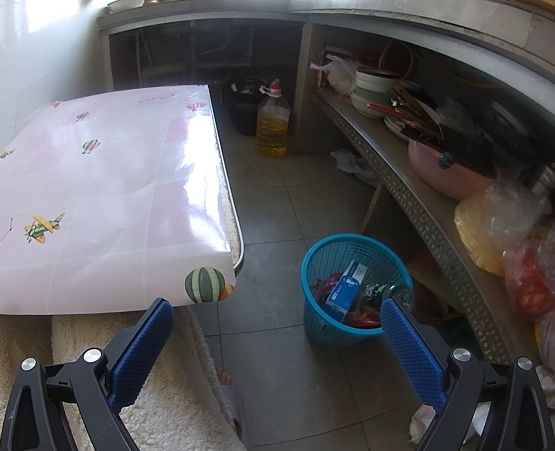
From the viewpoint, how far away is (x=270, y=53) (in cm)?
131.6

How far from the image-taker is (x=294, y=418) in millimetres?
469

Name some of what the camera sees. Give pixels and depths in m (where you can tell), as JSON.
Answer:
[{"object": "concrete counter", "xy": [397, 8]}, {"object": "blue box", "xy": [345, 288], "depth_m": 0.518}, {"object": "plastic cooking-oil bottle", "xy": [272, 122], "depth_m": 1.136}, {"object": "perforated metal shelf", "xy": [418, 206], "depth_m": 0.485}]

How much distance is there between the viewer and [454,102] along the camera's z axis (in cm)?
61.5

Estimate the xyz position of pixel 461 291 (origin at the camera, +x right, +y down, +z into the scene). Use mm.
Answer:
(331, 117, 368)

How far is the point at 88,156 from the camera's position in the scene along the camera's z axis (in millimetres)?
310

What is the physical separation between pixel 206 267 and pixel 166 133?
0.881ft

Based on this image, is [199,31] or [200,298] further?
[199,31]

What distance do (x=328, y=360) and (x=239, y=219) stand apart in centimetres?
55.2

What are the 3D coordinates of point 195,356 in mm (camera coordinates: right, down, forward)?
(-82, 130, 226)

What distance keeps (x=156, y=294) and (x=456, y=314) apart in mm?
729

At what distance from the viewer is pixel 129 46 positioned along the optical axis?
1.09 meters

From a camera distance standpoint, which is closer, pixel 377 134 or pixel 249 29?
pixel 377 134

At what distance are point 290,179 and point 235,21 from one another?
0.92m

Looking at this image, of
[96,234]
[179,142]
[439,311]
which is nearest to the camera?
[96,234]

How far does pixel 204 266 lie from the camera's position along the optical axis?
0.20m

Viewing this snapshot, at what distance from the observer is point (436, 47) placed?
0.999 ft

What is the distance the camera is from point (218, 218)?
0.24m
